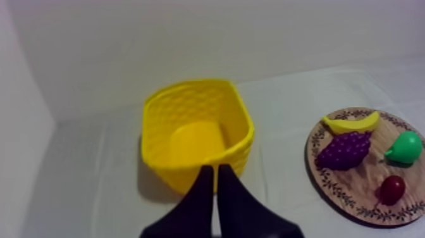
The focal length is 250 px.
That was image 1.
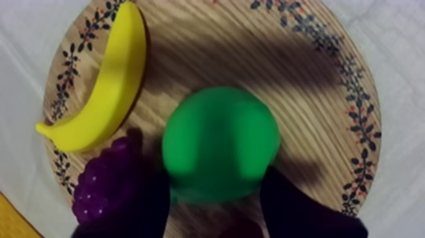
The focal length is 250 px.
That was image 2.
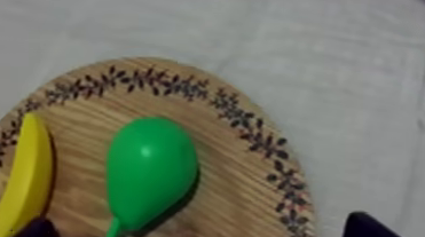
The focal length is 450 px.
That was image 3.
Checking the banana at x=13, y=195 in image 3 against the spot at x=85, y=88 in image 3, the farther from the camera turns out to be the spot at x=85, y=88 in image 3.
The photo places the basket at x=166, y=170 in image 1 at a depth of 367 mm.
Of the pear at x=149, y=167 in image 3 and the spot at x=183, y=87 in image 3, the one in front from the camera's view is the pear at x=149, y=167 in image 3.
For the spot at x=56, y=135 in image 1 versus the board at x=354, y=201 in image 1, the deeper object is the spot at x=56, y=135 in image 1.
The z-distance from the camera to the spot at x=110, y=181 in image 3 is 315 mm.
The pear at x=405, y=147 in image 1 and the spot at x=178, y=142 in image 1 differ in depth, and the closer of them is the pear at x=405, y=147 in image 1.
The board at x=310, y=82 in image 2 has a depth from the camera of 173 mm.
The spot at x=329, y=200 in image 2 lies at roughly 191 mm from the camera.
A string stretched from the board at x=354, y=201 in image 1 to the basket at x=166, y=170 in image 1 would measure 333 mm.
